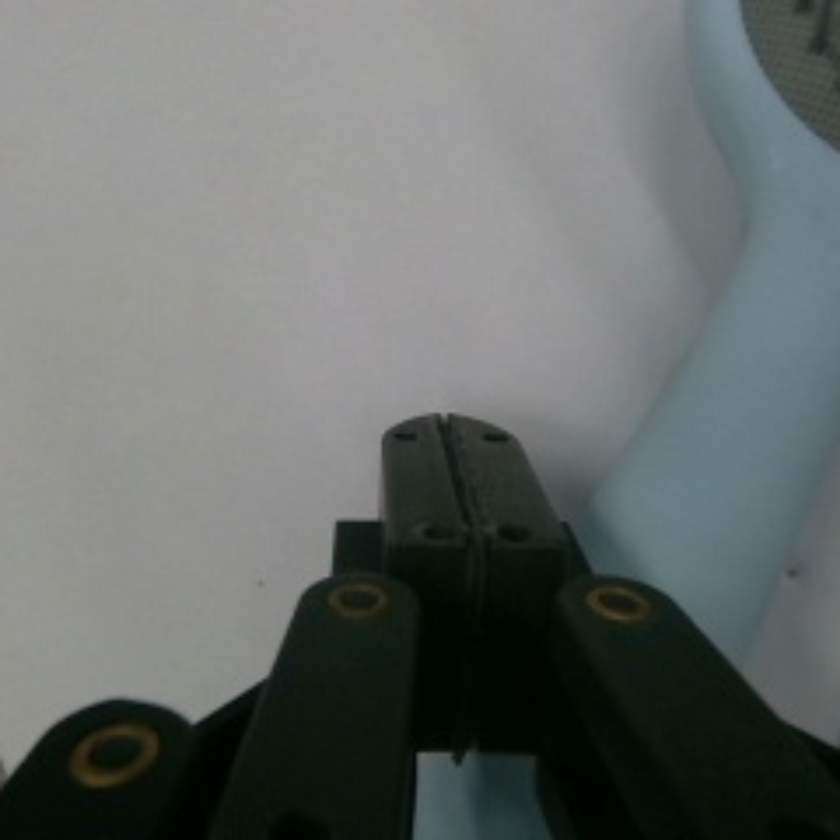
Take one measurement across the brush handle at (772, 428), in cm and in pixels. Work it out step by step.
Real span ~ 2.2 cm
Endpoints: (674, 379), (827, 455)
Span in the image = sqrt((827 - 674)**2 + (455 - 379)**2) = 171 px
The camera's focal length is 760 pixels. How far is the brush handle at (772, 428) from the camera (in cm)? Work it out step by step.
Depth = focal length * real span / span in the image = 760 * 2.2 / 171 = 9.8 cm
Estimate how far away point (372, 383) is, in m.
0.123
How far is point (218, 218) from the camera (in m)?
0.134
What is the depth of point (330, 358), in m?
0.125
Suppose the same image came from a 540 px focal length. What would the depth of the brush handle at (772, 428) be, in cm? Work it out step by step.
Depth = focal length * real span / span in the image = 540 * 2.2 / 171 = 6.9 cm
